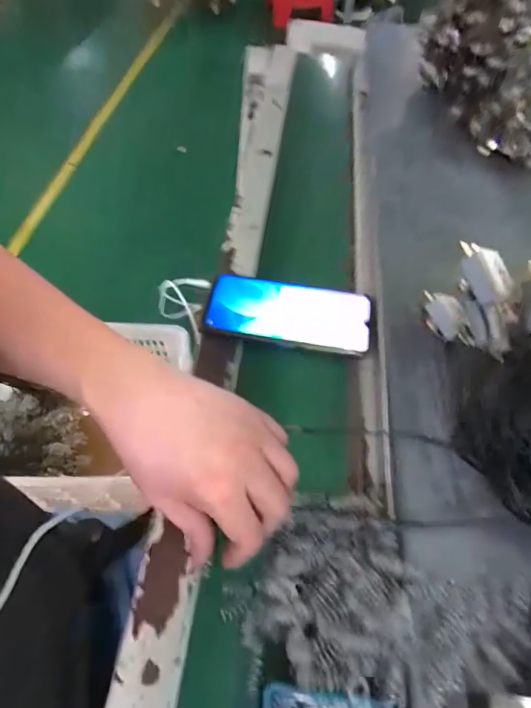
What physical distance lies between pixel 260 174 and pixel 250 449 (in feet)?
2.297

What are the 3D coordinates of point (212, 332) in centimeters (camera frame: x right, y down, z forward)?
(-5.0, -2.0, 39.9)

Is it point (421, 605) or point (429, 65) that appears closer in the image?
point (421, 605)

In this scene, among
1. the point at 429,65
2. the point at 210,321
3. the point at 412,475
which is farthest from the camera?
the point at 429,65

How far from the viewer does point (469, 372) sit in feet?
1.066

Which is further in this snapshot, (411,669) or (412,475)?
(412,475)

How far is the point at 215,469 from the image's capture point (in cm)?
23.4

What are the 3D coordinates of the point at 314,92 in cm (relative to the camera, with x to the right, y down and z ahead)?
(9.6, -51.4, 82.4)

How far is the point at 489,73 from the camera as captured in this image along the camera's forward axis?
561 mm

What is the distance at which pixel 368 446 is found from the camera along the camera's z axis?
0.316 meters

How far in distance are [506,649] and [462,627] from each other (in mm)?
24

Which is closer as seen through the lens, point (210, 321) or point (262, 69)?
point (210, 321)

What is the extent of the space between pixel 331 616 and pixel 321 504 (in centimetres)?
6.9

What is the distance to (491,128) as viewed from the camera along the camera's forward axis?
1.740 feet

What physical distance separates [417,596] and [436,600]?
11 millimetres

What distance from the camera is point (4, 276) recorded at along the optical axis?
0.926 ft

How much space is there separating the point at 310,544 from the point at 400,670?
82 millimetres

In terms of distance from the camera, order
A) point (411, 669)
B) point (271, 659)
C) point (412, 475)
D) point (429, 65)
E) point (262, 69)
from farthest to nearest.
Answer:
point (262, 69), point (429, 65), point (412, 475), point (271, 659), point (411, 669)

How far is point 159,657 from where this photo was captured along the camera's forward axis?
25.9cm

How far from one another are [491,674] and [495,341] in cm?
20.4

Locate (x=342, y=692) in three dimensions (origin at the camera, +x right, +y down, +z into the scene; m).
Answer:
(0.042, 0.185, 0.230)

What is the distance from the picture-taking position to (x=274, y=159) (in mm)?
787

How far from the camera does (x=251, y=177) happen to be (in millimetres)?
833
